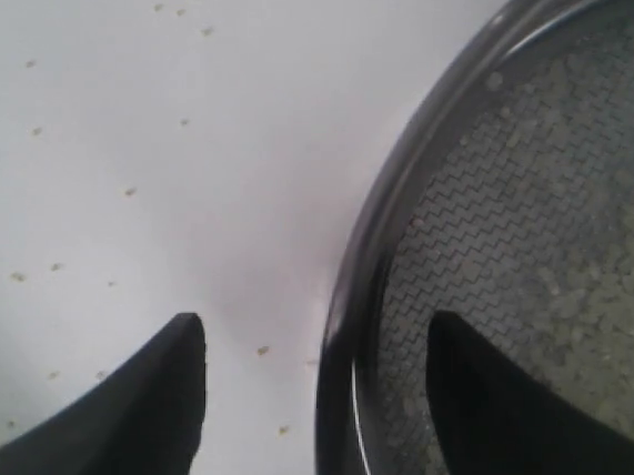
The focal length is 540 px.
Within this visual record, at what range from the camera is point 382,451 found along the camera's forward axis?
140 millimetres

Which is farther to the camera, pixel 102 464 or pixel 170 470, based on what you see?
pixel 170 470

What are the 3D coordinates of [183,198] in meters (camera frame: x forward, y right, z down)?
(0.140, -0.034, -0.010)

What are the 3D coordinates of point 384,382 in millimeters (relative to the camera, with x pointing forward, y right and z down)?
(139, 17, 36)

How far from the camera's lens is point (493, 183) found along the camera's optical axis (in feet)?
0.439

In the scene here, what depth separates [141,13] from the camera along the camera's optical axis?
13.6cm

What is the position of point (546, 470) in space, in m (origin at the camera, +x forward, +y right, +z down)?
(0.066, 0.027, 0.027)

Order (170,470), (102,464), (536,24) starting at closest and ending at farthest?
(102,464), (170,470), (536,24)

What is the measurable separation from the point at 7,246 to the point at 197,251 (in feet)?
0.164

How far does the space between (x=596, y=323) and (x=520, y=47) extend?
6.9 centimetres

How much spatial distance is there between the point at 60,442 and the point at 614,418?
12.5 cm

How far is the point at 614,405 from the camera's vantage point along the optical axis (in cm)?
13.7

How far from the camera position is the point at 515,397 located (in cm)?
8.4

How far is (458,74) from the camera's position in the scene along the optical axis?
13.1 centimetres

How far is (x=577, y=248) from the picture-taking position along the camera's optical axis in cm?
13.5

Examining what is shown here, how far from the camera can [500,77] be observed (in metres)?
0.130

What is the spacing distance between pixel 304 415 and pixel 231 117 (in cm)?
7.9

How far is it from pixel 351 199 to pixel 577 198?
5.4cm

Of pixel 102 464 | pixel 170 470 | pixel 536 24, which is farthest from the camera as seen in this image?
pixel 536 24

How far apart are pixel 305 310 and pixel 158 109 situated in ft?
0.210

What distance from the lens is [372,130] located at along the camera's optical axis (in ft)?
0.448

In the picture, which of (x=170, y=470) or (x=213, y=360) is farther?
(x=213, y=360)
